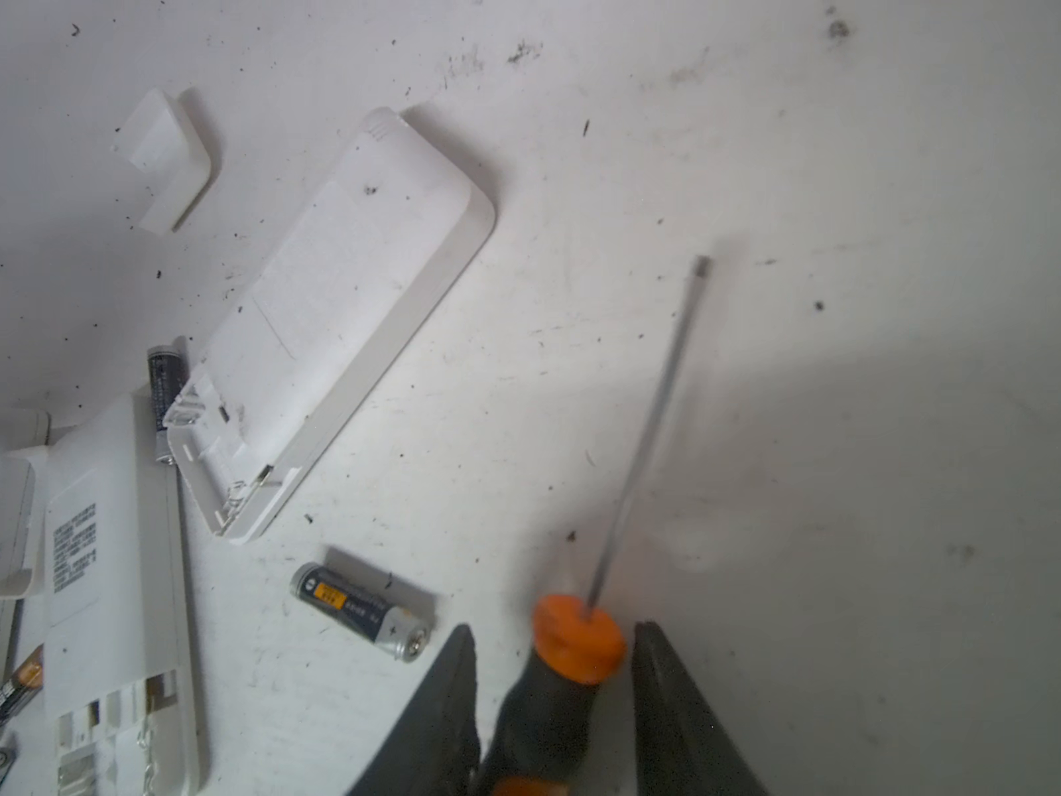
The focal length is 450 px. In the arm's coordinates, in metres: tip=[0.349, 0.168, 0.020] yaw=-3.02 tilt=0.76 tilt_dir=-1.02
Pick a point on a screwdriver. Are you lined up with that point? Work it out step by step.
Screwdriver: pixel (542, 703)
Where the gripper would land if lowered vertically: (552, 646)
Error right in the image: about 0.001 m
Error up in the image: about -0.007 m
Image right, in the arm's axes = (cos(yaw), sin(yaw)) = (cos(-3.02), sin(-3.02)) = (-0.993, -0.121)
Image up, in the arm's axes = (-sin(yaw), cos(yaw)) = (0.121, -0.993)
Move = error right * image right + error up * image up = 0.001 * (-0.993, -0.121) + (-0.007) * (0.121, -0.993) = (-0.002, 0.007) m
Target = tip + move = (0.349, 0.168) + (-0.002, 0.007) = (0.347, 0.175) m
Distance to move = sqrt((-0.002)^2 + 0.007^2) = 0.007 m
Lined up (within 0.02 m)? 0.007 < 0.02, so yes
